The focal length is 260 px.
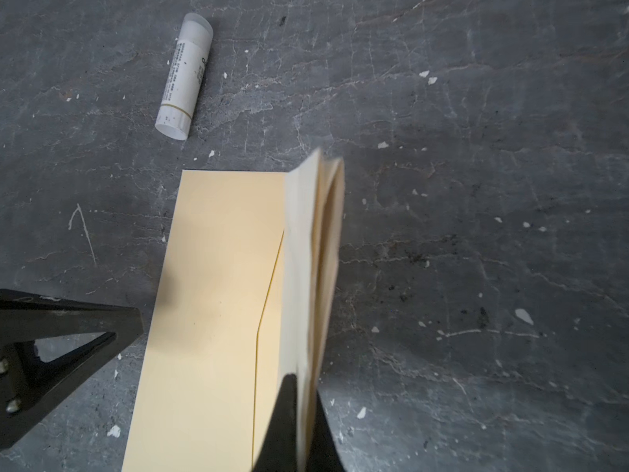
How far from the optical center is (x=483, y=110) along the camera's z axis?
17.1 cm

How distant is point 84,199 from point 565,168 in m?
0.376

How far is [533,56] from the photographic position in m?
0.170

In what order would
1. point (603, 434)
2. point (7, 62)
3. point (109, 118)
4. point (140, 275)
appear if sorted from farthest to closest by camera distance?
point (7, 62)
point (109, 118)
point (140, 275)
point (603, 434)

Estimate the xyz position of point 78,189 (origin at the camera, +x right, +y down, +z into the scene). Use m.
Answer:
(-0.237, -0.044, 0.252)

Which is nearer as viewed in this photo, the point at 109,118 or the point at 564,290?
the point at 564,290

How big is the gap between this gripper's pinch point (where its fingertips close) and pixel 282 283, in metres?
0.090

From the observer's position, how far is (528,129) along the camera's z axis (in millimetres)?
164

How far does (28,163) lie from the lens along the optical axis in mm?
281

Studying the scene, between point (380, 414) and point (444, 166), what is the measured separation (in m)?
0.145

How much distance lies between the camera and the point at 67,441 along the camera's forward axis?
202 millimetres

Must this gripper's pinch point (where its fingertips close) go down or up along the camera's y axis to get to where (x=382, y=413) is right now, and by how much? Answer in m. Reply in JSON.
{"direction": "down", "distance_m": 0.045}

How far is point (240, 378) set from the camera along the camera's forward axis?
0.579 feet

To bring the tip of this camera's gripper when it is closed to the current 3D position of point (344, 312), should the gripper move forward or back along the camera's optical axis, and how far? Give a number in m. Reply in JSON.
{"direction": "forward", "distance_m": 0.075}

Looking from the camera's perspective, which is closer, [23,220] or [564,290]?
[564,290]

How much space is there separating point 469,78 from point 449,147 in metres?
0.046

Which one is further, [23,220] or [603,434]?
[23,220]

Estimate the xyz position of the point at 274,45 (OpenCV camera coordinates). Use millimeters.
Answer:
(-35, -151, 222)

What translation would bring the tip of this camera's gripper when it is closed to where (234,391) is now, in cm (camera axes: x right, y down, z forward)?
(-4.8, 4.8, 8.2)

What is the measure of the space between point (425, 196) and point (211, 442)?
206mm

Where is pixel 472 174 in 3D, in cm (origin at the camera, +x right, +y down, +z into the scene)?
(9.5, -3.5, 16.6)

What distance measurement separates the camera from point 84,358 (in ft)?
0.494

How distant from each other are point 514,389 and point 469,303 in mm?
43

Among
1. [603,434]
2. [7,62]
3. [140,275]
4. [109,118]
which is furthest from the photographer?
[7,62]

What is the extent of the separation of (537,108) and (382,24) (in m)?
0.117

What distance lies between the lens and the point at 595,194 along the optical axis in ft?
0.492

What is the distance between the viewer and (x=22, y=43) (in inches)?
13.03
